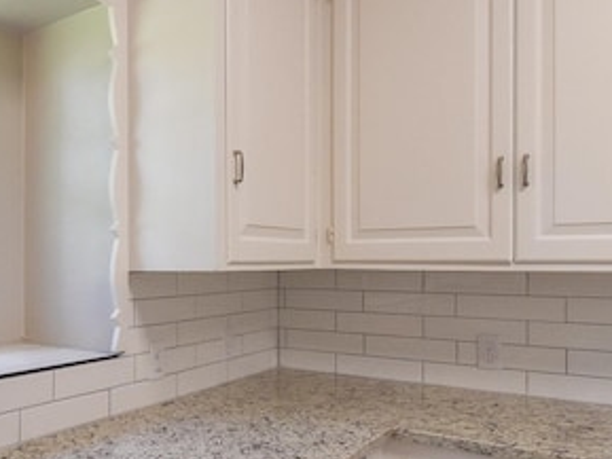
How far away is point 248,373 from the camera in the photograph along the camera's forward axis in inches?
84.4

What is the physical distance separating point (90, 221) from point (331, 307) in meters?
1.02

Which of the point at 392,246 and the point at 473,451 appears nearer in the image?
the point at 473,451

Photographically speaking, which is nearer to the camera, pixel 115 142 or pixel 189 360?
pixel 115 142

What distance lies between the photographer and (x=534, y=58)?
68.8 inches

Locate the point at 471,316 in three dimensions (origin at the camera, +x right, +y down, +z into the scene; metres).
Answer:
(0.49, 0.28, 2.10)

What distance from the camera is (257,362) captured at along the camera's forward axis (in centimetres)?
221

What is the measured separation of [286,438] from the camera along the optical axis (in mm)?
1416

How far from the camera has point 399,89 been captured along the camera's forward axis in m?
1.88

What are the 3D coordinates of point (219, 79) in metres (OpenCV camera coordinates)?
(-0.21, -0.35, 1.46)

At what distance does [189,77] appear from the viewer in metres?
1.47

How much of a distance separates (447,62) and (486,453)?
101 centimetres

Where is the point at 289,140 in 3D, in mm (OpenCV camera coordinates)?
(-58, -242, 1746)

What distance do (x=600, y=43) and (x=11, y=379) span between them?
62.4 inches

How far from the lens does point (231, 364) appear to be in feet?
6.68

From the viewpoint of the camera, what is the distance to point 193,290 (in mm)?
1841

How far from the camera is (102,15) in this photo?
5.18 feet

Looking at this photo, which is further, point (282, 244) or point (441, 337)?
point (441, 337)

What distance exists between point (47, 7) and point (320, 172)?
901 millimetres

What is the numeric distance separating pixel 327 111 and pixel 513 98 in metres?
0.49

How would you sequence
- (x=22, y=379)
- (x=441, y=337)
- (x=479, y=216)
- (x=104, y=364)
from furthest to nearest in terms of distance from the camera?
(x=441, y=337) → (x=479, y=216) → (x=104, y=364) → (x=22, y=379)

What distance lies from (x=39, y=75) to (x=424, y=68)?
1.08 meters

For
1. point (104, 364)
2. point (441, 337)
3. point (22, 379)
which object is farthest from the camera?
point (441, 337)
